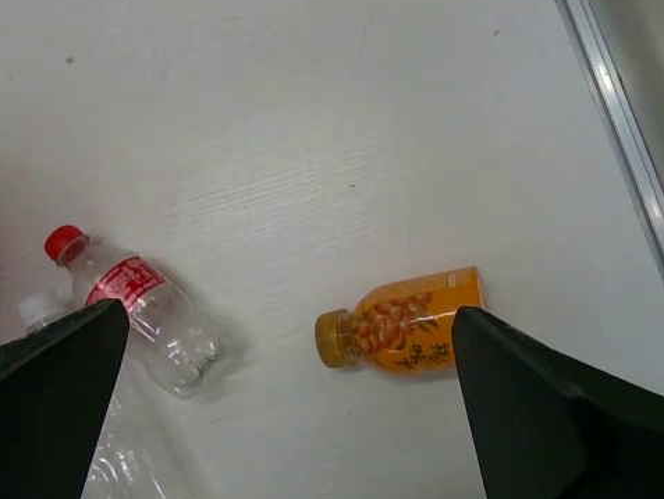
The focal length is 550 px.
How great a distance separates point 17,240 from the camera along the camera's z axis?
45.0cm

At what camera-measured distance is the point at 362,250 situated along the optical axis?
0.421m

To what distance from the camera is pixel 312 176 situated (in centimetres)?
43.0

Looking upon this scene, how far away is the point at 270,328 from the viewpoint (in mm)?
422

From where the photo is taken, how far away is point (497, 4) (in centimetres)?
43.0

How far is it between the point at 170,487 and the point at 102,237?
0.679ft

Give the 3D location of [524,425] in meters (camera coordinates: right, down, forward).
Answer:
(0.035, 0.032, 0.101)

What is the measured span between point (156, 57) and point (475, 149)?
27.2 centimetres

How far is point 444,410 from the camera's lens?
404 millimetres

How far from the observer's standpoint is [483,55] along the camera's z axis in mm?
427

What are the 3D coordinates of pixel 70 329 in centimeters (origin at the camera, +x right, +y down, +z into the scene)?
(-5.8, 1.8, 11.7)

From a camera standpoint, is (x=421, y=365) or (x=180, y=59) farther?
(x=180, y=59)

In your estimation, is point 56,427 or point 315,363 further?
point 315,363

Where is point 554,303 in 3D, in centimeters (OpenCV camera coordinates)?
(16.3, 3.9, 40.3)

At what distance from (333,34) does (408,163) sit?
12.3 centimetres

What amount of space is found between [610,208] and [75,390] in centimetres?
39.4

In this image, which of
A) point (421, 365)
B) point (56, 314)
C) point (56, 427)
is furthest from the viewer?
point (56, 314)

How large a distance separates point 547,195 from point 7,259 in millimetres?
440

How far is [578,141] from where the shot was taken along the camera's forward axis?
1.356 feet

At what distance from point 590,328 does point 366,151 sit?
0.691 feet

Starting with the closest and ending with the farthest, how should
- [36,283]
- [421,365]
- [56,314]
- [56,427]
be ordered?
[56,427]
[421,365]
[56,314]
[36,283]

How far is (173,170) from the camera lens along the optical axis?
0.442m

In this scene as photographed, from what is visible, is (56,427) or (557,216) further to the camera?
(557,216)
